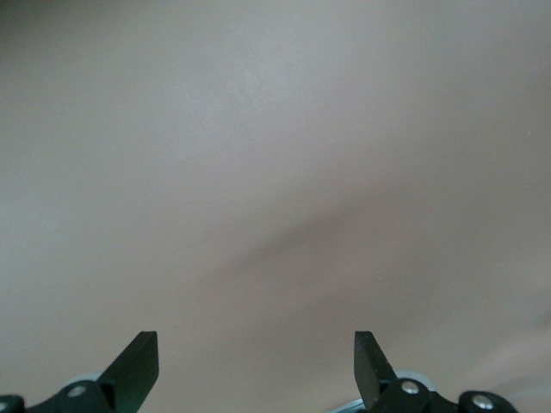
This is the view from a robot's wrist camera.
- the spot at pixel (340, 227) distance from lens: 0.583 m
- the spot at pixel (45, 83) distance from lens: 0.512 m
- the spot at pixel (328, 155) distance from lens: 0.551 m
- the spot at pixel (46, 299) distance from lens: 0.602 m
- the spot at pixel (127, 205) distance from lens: 0.563 m
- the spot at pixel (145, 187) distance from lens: 0.556 m
